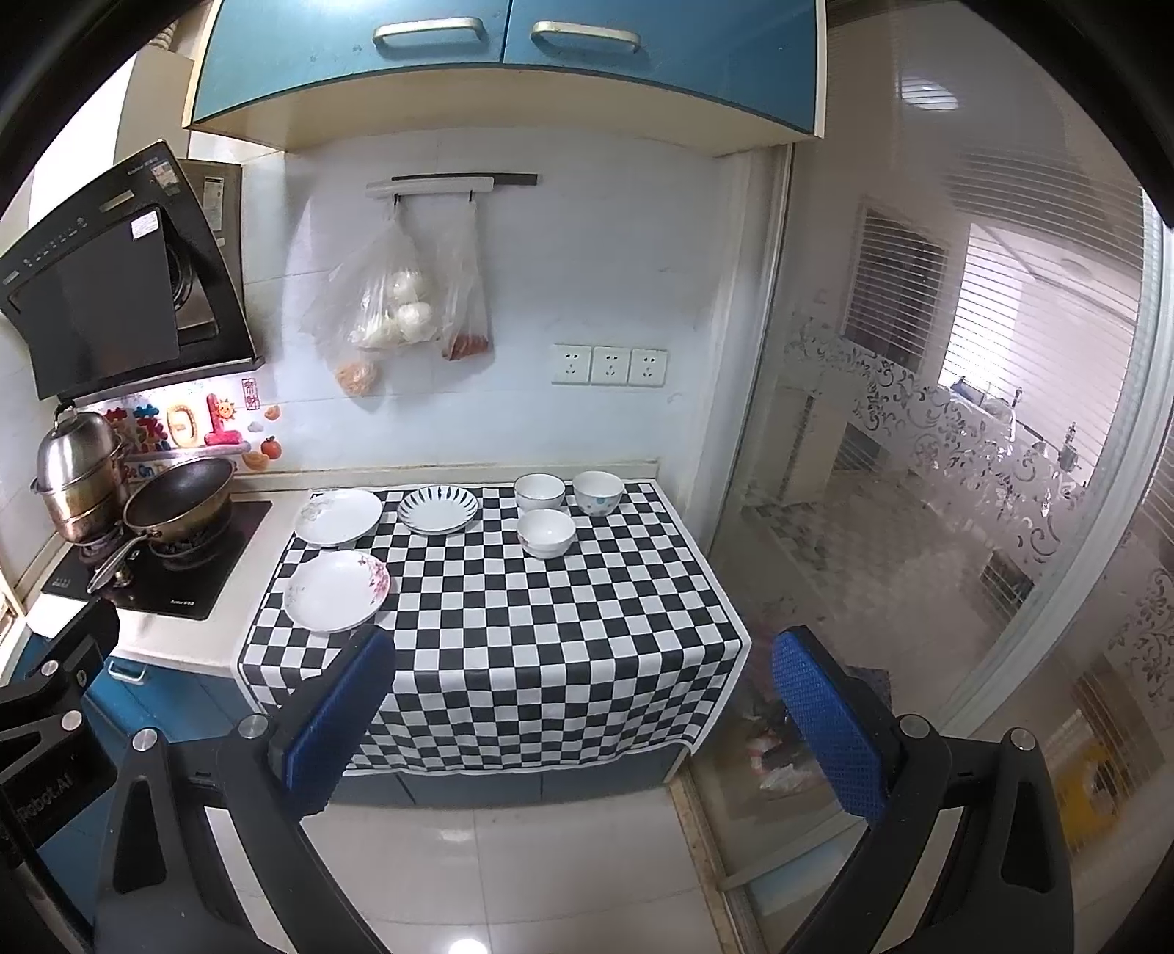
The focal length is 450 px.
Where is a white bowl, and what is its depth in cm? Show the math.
Position in the image: (544, 531)
Endpoints: (517, 533), (574, 533)
Apparent span = 574 - 517 = 57 px
Physical span ≈ 12.7 cm
Depth = focal length * physical span / apparent span = 450 * 12.7 / 57 = 100.3 cm
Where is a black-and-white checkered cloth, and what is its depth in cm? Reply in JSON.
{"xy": [605, 650], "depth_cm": 75.1}
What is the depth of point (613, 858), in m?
1.05
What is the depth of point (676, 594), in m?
0.88
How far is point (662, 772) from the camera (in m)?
1.13
